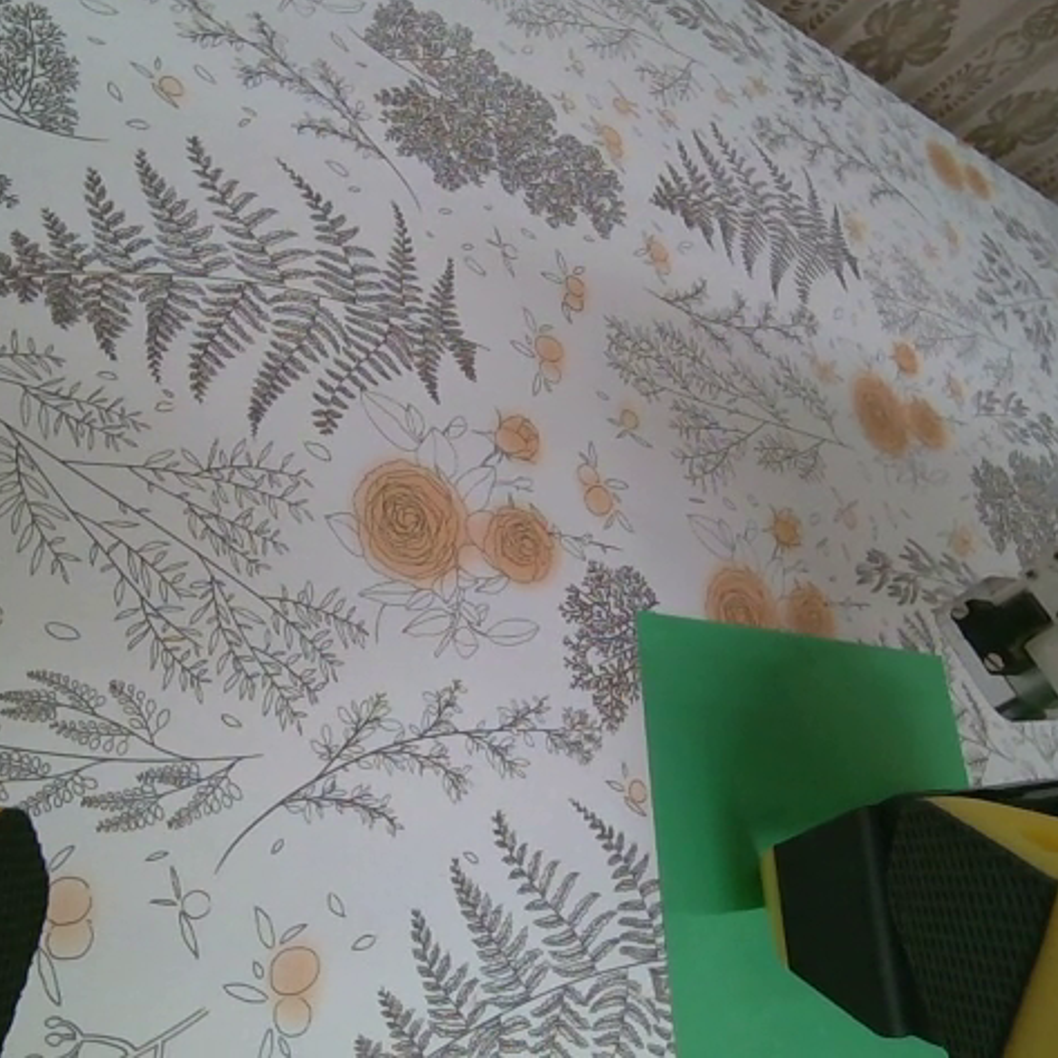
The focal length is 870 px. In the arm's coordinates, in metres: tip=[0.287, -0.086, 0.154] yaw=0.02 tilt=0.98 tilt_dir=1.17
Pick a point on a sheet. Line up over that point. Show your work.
Sheet: pixel (777, 723)
Spot straight below the gripper: (151, 874)
Error right in the picture ≈ 0.227 m
Error up in the picture ≈ 0.054 m
Picture right, in the arm's axes = (cos(yaw), sin(yaw)) = (cos(0.02), sin(0.02)) = (1.000, 0.020)
Picture up, in the arm's axes = (-sin(yaw), cos(yaw)) = (-0.020, 1.000)
Move = error right × picture right + error up × picture up = 0.227 × (1.000, 0.020) + 0.054 × (-0.020, 1.000) = (0.226, 0.059) m
Goal = tip + move = (0.287, -0.086) + (0.226, 0.059) = (0.513, -0.027) m
Distance to move = √(0.226² + 0.059²) = 0.234 m
Already lined up (within 0.02 m)? 0.234 ≥ 0.02, so no
